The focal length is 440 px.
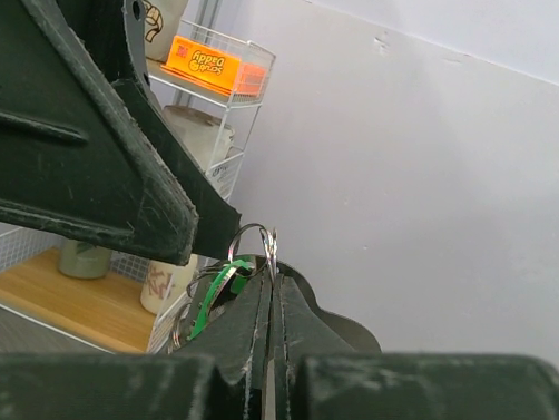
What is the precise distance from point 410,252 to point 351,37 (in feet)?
1.26

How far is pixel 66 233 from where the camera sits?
0.10 meters

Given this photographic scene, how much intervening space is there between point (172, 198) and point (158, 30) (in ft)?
1.88

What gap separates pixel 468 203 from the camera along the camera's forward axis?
0.69 metres

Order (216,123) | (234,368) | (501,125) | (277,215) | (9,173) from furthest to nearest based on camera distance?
1. (277,215)
2. (501,125)
3. (216,123)
4. (9,173)
5. (234,368)

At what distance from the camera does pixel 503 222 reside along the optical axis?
26.08 inches

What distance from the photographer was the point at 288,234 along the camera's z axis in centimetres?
85.3

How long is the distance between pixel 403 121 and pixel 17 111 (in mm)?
690

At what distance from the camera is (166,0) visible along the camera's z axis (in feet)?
1.95

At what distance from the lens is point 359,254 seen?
0.78 meters

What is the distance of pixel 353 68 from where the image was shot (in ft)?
2.52

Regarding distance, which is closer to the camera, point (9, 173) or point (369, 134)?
point (9, 173)

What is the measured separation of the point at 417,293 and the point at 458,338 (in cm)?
9.6

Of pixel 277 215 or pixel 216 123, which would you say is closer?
pixel 216 123

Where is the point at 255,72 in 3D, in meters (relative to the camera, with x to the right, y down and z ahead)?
(-0.033, -0.186, 0.602)

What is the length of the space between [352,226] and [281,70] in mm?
324

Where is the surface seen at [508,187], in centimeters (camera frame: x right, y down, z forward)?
(34.6, -3.3, 65.8)

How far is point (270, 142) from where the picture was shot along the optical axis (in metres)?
0.86

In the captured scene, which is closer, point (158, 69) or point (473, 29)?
point (158, 69)

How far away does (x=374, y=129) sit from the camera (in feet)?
2.48

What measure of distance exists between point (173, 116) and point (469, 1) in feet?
1.57

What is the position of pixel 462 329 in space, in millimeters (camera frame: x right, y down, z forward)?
(299, 195, 701)

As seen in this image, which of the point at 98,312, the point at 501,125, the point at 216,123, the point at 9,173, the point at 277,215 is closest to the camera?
the point at 9,173
